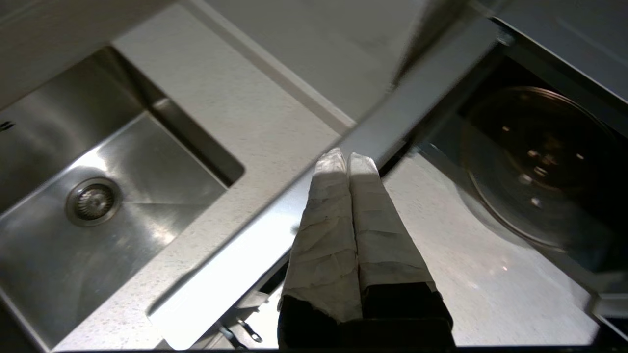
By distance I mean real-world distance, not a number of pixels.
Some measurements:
For the log: distance between point (x=94, y=202) and point (x=202, y=105)?
Answer: It's about 38.7 cm.
Roughly how far is point (x=152, y=37) from the steel sink at pixel (x=93, y=195) in the actual scene?
Answer: About 38.8 cm, straight-line.
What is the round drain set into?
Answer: The bottom of the metal sink
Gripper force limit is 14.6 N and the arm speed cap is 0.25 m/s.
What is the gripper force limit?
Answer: 14.6 N
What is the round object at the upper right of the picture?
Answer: A round glass plate
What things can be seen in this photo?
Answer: A metal sink with a drain, a pale speckled countertop, an open drawer, a round glass plate in a dark compartment, and two tape-wrapped gripper fingers.
Taking point (x=202, y=105) as the reference, how far behind it is point (x=94, y=202) in depth?
Answer: That's about 15.1 cm.
camera to the steel sink at pixel (x=93, y=195) distance pls
Answer: Looks like 73.3 cm.
